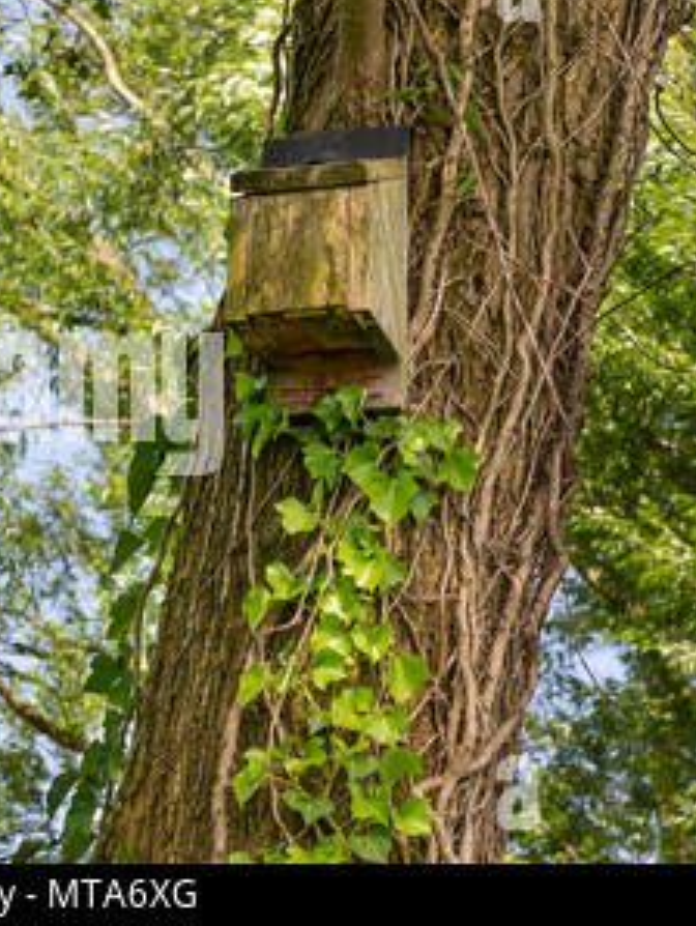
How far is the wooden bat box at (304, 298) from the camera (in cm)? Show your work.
Edges: (304, 165), (304, 409)
True span ≈ 31.7 cm
Span in pixels = 409 − 165 = 244 px
Focal length ≈ 3590 px
Distance = focal length × true span ÷ span in pixels = 3590 × 31.7 ÷ 244 = 466.4 cm
